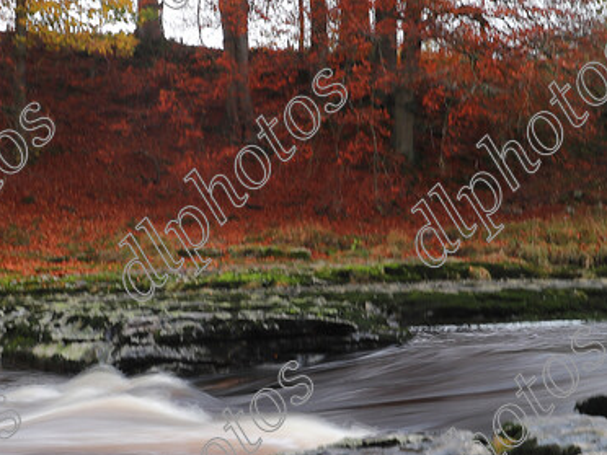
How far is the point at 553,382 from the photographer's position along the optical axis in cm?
886

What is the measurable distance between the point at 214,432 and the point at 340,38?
14.9 meters

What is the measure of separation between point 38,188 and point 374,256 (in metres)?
9.93

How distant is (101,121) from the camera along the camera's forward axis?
27532mm

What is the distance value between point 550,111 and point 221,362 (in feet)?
51.8

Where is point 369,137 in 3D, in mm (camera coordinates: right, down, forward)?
(1463, -2010, 24419)

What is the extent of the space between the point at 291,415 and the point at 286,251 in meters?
9.39

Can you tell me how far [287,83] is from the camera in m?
24.9

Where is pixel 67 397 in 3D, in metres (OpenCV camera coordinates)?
(-1.85, 1.33, 8.11)

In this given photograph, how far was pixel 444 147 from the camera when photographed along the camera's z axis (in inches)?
964

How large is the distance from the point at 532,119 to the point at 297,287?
11597mm

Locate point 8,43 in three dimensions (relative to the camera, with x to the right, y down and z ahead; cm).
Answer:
(-781, -490, 2780)

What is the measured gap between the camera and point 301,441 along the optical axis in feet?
22.0

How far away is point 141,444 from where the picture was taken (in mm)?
6531

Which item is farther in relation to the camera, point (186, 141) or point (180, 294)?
point (186, 141)

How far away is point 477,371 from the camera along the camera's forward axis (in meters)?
9.38

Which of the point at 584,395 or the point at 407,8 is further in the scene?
the point at 407,8

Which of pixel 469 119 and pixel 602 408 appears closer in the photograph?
pixel 602 408

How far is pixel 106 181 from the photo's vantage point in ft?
80.8

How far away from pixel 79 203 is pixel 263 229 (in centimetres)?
464

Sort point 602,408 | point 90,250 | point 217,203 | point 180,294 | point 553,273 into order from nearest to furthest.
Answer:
point 602,408
point 180,294
point 553,273
point 90,250
point 217,203

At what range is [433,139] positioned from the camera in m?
25.5

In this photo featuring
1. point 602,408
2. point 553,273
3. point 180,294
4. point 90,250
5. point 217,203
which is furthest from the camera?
point 217,203
